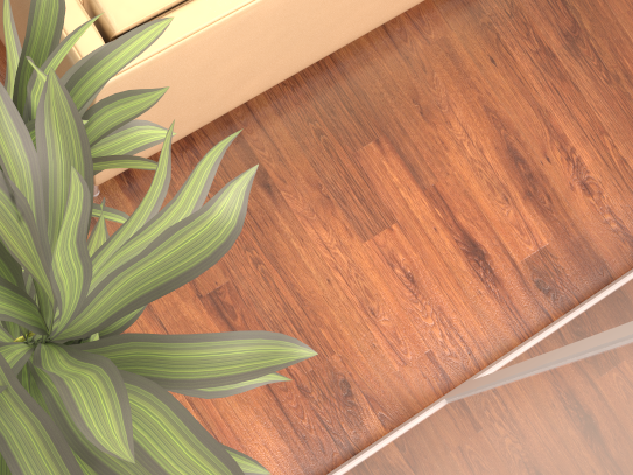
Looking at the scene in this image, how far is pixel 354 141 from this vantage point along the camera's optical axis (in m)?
3.13

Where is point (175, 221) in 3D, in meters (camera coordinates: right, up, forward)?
(-0.16, 0.02, 1.16)

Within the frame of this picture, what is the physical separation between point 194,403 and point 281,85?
0.98 m

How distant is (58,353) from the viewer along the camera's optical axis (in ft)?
3.42

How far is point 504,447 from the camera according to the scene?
1.59 meters

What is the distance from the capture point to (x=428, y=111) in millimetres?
3209

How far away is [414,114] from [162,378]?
7.26ft

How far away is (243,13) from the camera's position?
7.55 feet

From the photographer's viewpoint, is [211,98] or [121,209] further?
[121,209]

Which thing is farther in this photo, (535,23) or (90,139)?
(535,23)

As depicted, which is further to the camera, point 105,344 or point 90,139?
point 90,139

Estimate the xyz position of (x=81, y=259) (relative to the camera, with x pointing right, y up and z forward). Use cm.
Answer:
(-21, -2, 93)

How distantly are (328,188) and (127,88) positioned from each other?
0.95 meters

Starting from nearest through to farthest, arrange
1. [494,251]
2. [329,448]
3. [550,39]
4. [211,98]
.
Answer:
1. [211,98]
2. [329,448]
3. [494,251]
4. [550,39]

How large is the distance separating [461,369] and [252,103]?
39.0 inches

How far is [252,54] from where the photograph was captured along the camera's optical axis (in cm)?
257

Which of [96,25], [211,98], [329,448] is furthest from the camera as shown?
[329,448]

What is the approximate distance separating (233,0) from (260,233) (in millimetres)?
866

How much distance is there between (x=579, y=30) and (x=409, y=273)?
98 centimetres

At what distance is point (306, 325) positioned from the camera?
9.69 feet

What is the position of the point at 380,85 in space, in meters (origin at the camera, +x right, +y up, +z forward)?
(0.19, 0.45, 3.20)

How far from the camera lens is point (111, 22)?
2195 mm

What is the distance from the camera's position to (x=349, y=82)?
318cm
